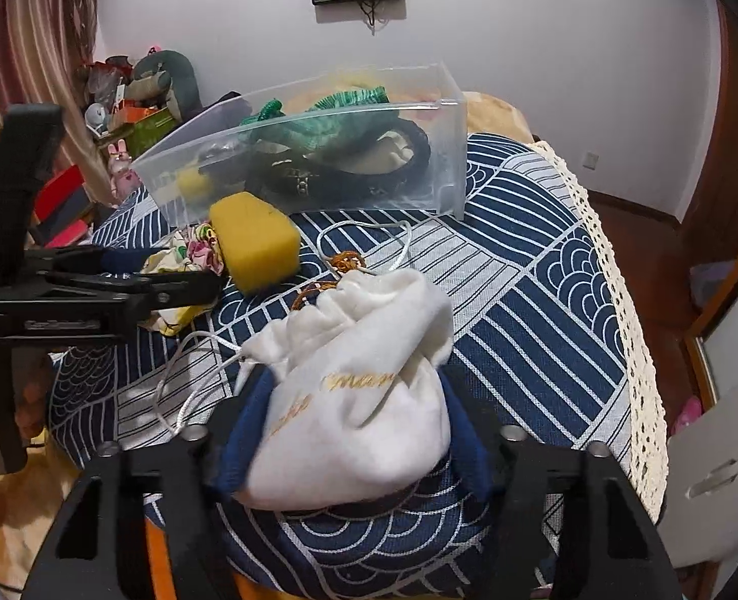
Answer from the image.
(1) Need depth of the surface at 226,65 from the camera. Reply in plain English.
Solution: 119.7cm from the camera.
(2) what is distance of the surface at 323,359 to the camera
Reply in plain English.
Solution: It's 8.9cm away.
(3) i need the depth for the surface at 312,273
Reply in plain English.
Solution: About 16.8cm.
(4) Between the surface at 138,348 and the surface at 226,65, how far is it? Reply in plain English.
Solution: The distance is about 176.8cm.
